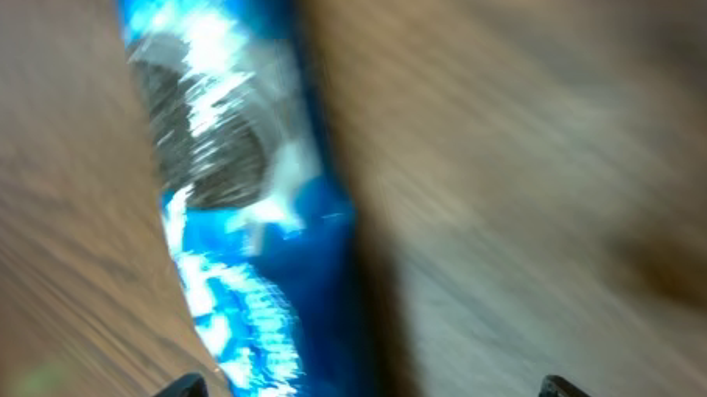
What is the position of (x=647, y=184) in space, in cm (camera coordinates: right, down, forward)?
(6.1, -0.3, 10.3)

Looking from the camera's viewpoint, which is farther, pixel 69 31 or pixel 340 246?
pixel 69 31

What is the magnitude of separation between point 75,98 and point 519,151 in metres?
0.173

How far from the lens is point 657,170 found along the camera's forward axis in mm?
102

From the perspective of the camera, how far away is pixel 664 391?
108 mm

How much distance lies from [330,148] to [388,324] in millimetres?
53

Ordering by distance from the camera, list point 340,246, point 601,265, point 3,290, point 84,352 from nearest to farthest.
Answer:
point 601,265
point 340,246
point 84,352
point 3,290

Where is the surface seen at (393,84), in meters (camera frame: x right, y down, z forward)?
(0.010, -0.029, 0.129)

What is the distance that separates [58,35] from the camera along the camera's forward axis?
20.0 centimetres

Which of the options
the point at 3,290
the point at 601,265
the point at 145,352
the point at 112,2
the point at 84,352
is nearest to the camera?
the point at 601,265

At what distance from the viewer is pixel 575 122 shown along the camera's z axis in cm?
10.8

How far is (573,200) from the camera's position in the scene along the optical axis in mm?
111

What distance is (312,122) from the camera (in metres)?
0.131

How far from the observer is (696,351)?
0.340 ft

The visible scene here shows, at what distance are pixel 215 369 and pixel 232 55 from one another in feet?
0.392

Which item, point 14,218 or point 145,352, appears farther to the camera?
point 14,218

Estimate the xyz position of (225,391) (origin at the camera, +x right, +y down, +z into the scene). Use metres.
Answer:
(-0.048, 0.072, 0.188)

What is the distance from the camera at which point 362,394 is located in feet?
0.452

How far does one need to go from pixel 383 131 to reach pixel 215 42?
0.153ft

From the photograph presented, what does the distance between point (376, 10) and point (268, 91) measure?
3.4 cm

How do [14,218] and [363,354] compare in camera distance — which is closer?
[363,354]

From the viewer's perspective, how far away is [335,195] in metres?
0.134

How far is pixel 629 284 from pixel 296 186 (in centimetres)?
8.0
